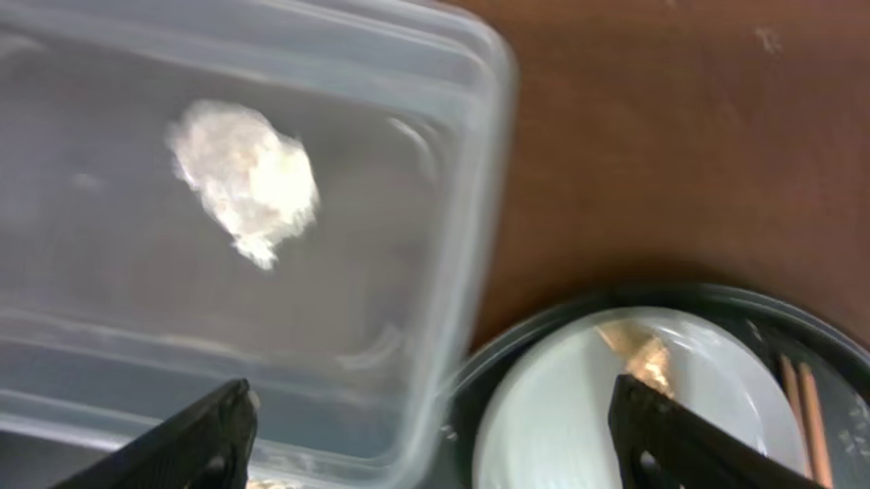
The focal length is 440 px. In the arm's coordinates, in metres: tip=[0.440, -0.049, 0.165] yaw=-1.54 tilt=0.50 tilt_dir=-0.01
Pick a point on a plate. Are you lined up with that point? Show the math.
Plate: pixel (545, 446)
Where the gripper would land: (427, 313)
Gap right in the picture ≈ 0.073 m
Gap up in the picture ≈ -0.080 m
Picture right, in the arm's axes = (cos(yaw), sin(yaw)) = (cos(-1.54), sin(-1.54)) = (0.031, -1.000)
Picture up, in the arm's axes = (-sin(yaw), cos(yaw)) = (1.000, 0.031)
Move = gap right * picture right + gap up * picture up = 0.073 * (0.031, -1.000) + (-0.080) * (1.000, 0.031) = (-0.078, -0.075) m
Goal = tip + move = (0.440, -0.049) + (-0.078, -0.075) = (0.362, -0.124) m
Length of the move = sqrt((-0.078)^2 + (-0.075)^2) = 0.108 m
Lined up (within 0.02 m)? 0.108 >= 0.02, so no
